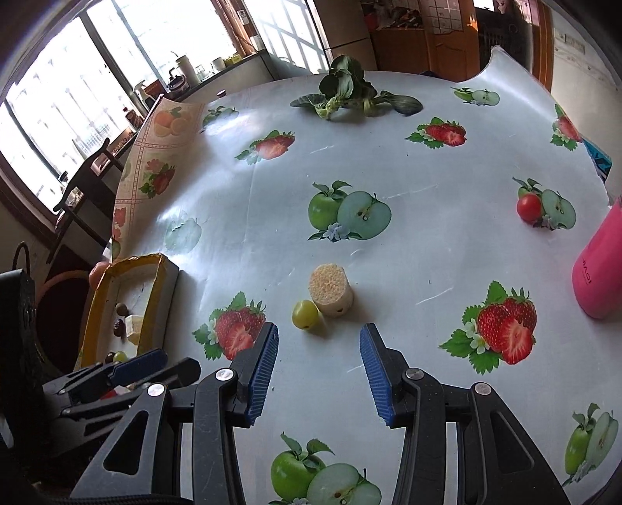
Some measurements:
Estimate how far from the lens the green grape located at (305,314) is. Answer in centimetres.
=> 19.9
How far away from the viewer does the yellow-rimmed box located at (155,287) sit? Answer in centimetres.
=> 24.7
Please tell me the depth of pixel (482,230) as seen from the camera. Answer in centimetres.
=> 19.7
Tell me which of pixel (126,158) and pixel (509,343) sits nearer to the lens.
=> pixel (509,343)
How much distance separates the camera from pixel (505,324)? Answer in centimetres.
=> 14.9
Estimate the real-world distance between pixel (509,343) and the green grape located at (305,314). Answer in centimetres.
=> 17.6
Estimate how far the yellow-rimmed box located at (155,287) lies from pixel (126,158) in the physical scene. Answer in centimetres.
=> 119.4
